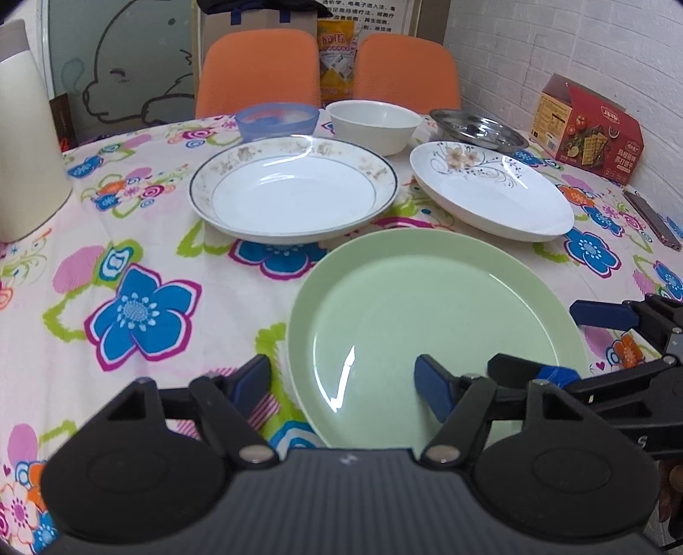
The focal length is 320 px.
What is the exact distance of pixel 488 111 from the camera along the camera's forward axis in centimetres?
94.6

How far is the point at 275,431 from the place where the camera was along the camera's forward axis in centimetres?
13.5

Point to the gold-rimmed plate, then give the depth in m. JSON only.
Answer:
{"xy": [295, 188], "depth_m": 0.278}

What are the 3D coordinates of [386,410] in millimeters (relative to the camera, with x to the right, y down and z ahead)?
(17, 63, 148)

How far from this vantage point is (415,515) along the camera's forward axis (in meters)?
0.04

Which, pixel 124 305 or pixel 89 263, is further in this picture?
pixel 89 263

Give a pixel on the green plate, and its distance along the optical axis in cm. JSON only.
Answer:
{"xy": [436, 325], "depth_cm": 18.8}

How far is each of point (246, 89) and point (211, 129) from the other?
0.48m

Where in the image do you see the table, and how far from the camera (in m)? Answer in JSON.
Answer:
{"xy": [179, 239], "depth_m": 0.222}

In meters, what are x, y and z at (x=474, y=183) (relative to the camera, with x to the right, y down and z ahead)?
(0.137, -0.113, 0.327)

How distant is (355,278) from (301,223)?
0.07 meters

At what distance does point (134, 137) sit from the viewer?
0.39 m

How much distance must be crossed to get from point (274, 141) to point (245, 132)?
4.0 cm

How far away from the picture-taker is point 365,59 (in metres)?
0.78

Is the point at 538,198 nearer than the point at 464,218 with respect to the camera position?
No

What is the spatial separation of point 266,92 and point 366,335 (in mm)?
842

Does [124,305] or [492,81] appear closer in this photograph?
[124,305]

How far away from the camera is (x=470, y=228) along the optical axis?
26.9 cm

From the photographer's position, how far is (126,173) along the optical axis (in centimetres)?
30.0

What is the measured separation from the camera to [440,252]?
0.22 metres
